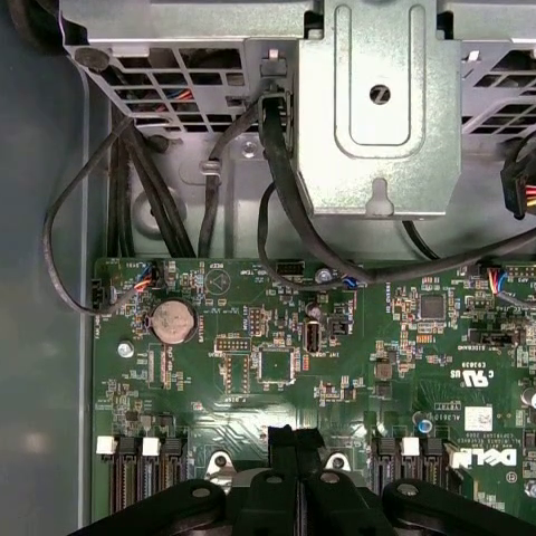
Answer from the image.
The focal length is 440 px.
Q1. Does a tool sliding straight from the metal bracket seen at column 379, row 112 to the coin battery seen at column 174, row 321 move toward the image's left edge?
A1. yes

Q2. Treated as a south-up map, would the metal bracket seen at column 379, row 112 lie to the south of the coin battery seen at column 174, row 321?
A2. yes

Q3. Turn this picture upside down. Is the coin battery seen at column 174, row 321 then on the right or left of the metal bracket seen at column 379, row 112?
A3. right

Q4. If a photographer sorted just the metal bracket seen at column 379, row 112 and the coin battery seen at column 174, row 321 into near and far layers, would the coin battery seen at column 174, row 321 go in the background or the foreground?
A4. the background

Q5. If the gripper always grabs whichever remaining object is closest to the camera, would it grab the metal bracket seen at column 379, row 112 earlier than the coin battery seen at column 174, row 321?
A5. yes

